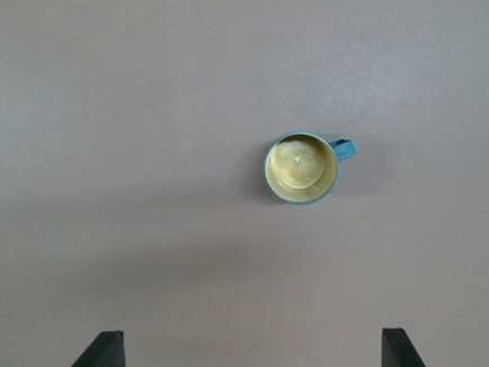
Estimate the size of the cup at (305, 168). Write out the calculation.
Actual size ≈ 9.4 cm
Endpoints: (265, 162), (337, 174)
Size in the image = √((337 − 265)² + (174 − 162)²) = 73 px
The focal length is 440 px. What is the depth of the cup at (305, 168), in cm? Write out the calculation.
Depth = focal length × actual size ÷ size in the image = 440 × 9.4 ÷ 73 = 56.7 cm
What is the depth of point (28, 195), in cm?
58.3
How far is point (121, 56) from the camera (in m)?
0.56
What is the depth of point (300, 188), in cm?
57.5
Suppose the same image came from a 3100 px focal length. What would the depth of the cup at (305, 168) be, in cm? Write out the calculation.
Depth = focal length × actual size ÷ size in the image = 3100 × 9.4 ÷ 73 = 399.2 cm
